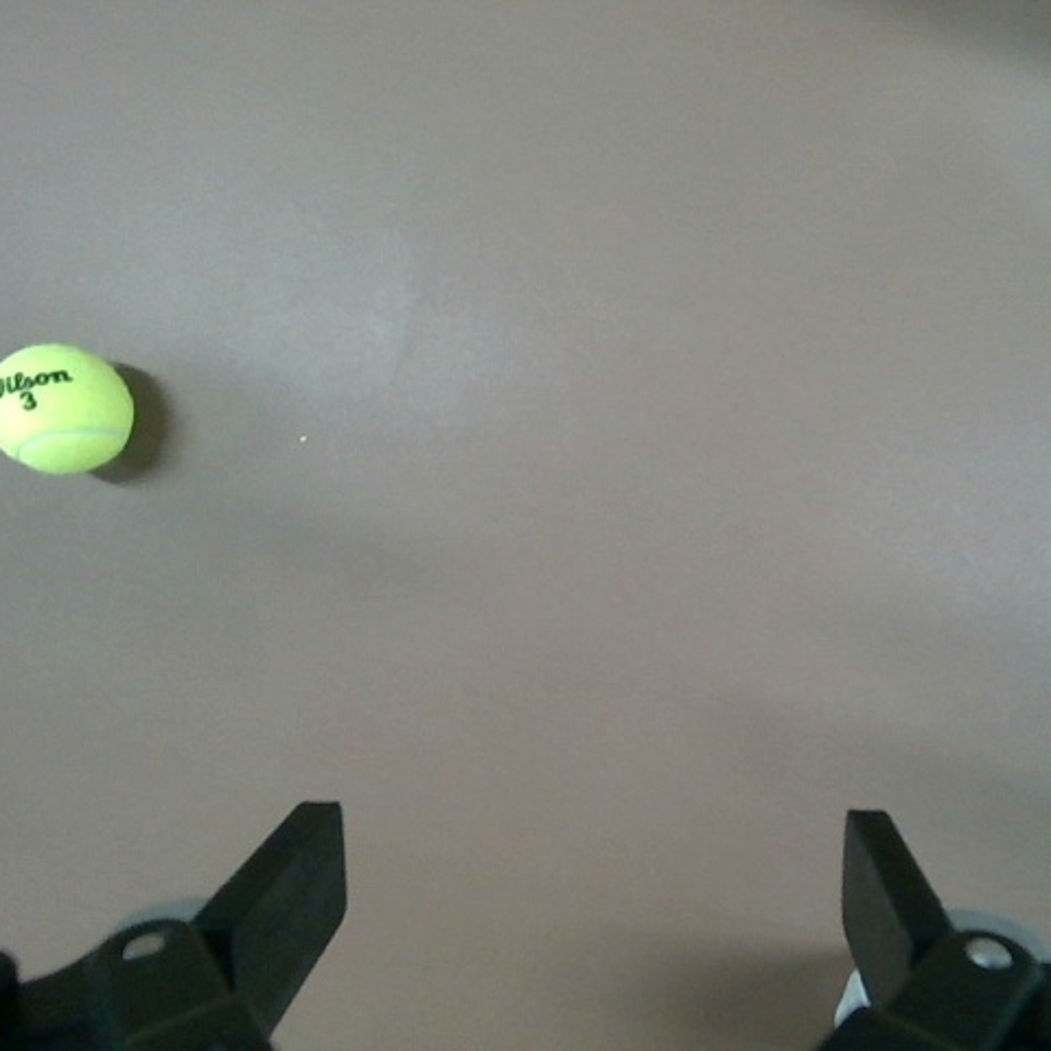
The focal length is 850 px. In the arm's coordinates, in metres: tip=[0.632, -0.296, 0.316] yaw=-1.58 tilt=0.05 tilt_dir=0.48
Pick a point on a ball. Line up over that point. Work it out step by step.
Ball: at (55, 406)
Spot straight below the gripper: (645, 619)
Gap right in the picture ≈ -0.296 m
Gap up in the picture ≈ 0.124 m
Picture right, in the arm's axes = (cos(yaw), sin(yaw)) = (cos(-1.58), sin(-1.58)) = (-0.009, -1.000)
Picture up, in the arm's axes = (-sin(yaw), cos(yaw)) = (1.000, -0.009)
Move = gap right × picture right + gap up × picture up = -0.296 × (-0.009, -1.000) + 0.124 × (1.000, -0.009) = (0.127, 0.295) m
New position = tip + move = (0.632, -0.296) + (0.127, 0.295) = (0.759, -0.001) m
Distance to move = √(0.127² + 0.295²) = 0.321 m
Lined up before moving (within 0.02 m)? 0.321 ≥ 0.02, so no
